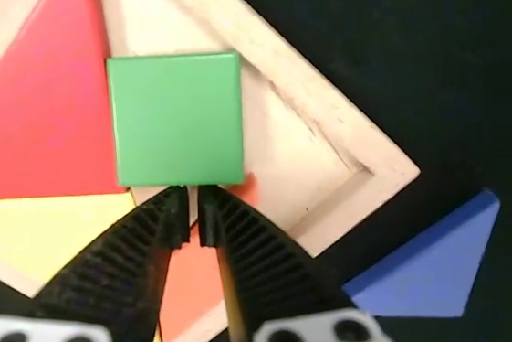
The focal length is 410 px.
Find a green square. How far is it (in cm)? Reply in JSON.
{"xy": [177, 120], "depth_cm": 11.3}
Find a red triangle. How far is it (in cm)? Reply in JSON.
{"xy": [29, 102], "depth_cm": 11.5}
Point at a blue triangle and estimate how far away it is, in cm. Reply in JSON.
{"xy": [434, 266], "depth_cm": 13.4}
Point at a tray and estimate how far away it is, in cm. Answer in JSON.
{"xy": [293, 74], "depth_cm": 11.2}
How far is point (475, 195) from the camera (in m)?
0.133
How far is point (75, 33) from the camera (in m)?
0.108
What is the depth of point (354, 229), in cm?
13.9
